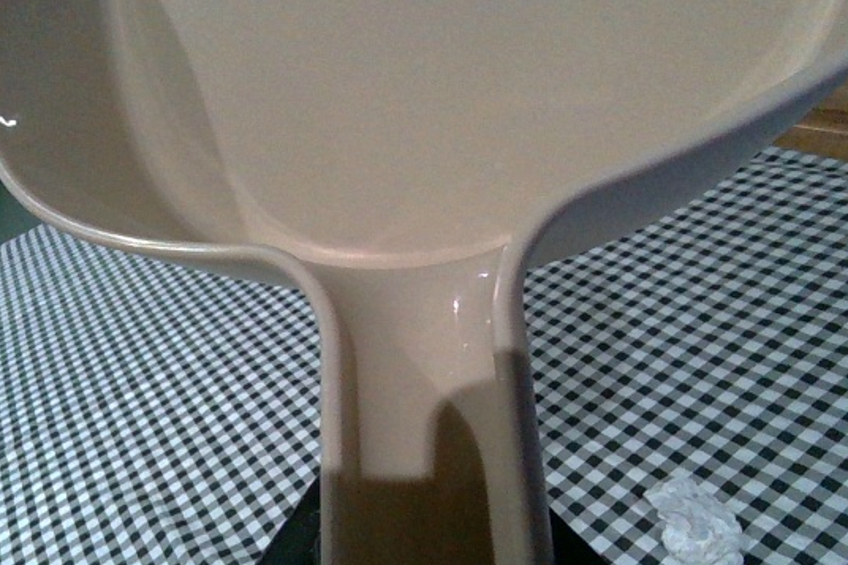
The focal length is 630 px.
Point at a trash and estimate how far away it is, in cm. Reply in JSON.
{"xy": [701, 527], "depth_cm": 40.6}
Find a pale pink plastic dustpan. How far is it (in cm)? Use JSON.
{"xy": [461, 116], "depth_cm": 16.2}
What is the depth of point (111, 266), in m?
1.06
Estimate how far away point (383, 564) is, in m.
0.08
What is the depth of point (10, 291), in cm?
110.2
